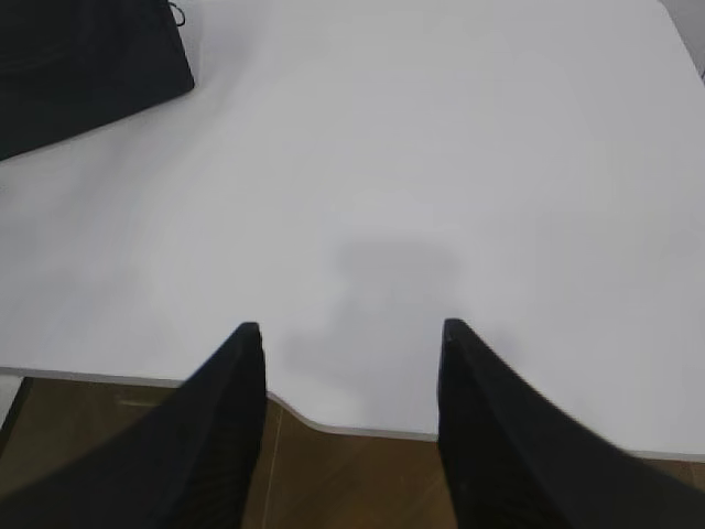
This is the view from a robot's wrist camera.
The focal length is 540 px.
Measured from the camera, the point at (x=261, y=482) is 112.6 cm away.
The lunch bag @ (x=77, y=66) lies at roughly 50.3 cm from the camera.
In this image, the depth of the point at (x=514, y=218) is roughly 50.2 cm.
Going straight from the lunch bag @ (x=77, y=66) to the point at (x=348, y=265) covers 31.1 cm.
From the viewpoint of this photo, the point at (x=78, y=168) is 53.1 cm away.
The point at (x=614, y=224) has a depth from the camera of 49.9 cm.
